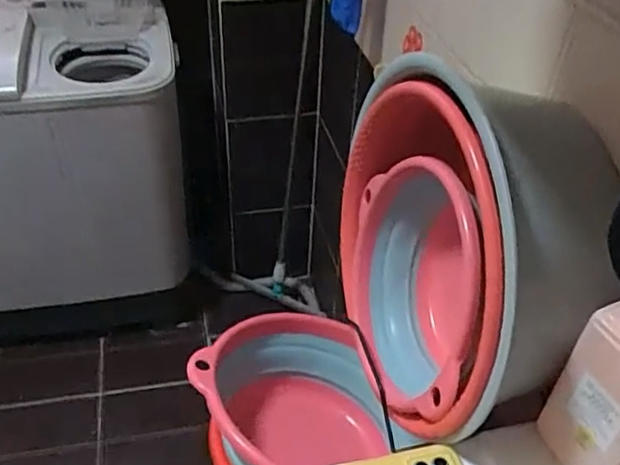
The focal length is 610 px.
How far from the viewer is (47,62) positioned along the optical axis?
143.3 centimetres

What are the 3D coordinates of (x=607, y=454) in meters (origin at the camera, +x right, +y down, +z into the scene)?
(0.242, 0.182, 0.500)

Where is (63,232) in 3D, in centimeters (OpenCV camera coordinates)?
(-63.9, 0.2, 156.6)

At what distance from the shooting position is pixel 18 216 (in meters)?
1.51

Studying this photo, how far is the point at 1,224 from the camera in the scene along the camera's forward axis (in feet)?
4.97

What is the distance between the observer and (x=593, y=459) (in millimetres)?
515

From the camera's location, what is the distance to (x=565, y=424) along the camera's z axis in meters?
0.54

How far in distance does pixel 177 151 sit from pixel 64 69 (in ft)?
1.09

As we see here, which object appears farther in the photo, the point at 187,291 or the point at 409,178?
the point at 187,291

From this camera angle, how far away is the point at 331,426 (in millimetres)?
1043

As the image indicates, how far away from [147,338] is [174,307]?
17.5 cm

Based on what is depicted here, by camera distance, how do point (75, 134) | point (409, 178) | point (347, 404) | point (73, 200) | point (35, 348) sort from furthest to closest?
point (35, 348), point (73, 200), point (75, 134), point (347, 404), point (409, 178)

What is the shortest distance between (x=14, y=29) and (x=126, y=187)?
434 mm

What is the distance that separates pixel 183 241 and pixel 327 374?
75.8cm

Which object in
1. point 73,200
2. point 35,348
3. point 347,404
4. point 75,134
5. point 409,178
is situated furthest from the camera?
point 35,348

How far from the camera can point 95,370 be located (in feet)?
5.73

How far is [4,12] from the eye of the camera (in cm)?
145.9

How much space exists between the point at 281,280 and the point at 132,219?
58.4cm

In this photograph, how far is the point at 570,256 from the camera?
0.64 metres

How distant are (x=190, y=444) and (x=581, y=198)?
1.31m

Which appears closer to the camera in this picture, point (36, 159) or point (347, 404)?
point (347, 404)

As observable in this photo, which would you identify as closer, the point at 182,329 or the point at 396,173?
the point at 396,173

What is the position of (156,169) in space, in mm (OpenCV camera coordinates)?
(-379, -152, 1504)
